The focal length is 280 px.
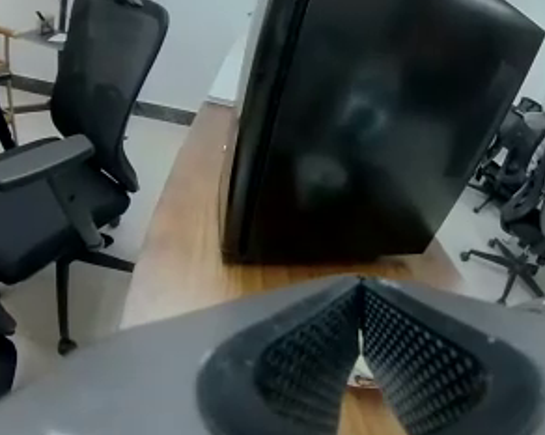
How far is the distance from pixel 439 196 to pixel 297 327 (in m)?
0.43

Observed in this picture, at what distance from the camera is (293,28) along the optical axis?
9.26 inches

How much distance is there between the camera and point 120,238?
1.32 m

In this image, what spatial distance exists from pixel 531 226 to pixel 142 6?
6.545 ft

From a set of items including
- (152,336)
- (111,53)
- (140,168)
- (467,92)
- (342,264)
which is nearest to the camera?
(152,336)

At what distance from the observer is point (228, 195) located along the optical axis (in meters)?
0.39

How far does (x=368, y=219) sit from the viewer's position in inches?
17.02

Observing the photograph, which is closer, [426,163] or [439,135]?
[439,135]

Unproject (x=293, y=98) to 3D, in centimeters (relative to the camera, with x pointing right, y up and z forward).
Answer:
(1.9, 12.7, 28.6)

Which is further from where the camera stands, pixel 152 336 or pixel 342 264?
pixel 342 264

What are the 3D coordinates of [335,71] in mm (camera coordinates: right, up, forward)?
(61, 153, 266)

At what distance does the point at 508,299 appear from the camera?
1389mm

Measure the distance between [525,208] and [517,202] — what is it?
84 mm

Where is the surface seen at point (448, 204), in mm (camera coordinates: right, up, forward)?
(303, 10, 433)

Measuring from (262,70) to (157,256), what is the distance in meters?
0.32

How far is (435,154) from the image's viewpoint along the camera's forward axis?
13.83 inches

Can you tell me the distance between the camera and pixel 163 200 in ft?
1.77

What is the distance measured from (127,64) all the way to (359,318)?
880 millimetres

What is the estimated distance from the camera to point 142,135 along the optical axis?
1940mm

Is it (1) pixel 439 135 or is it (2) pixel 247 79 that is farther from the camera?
(1) pixel 439 135

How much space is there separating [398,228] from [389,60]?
0.968 feet

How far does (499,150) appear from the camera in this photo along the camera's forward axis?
6.117ft

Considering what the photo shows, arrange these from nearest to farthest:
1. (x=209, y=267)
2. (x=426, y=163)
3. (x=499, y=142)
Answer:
(x=426, y=163) < (x=209, y=267) < (x=499, y=142)
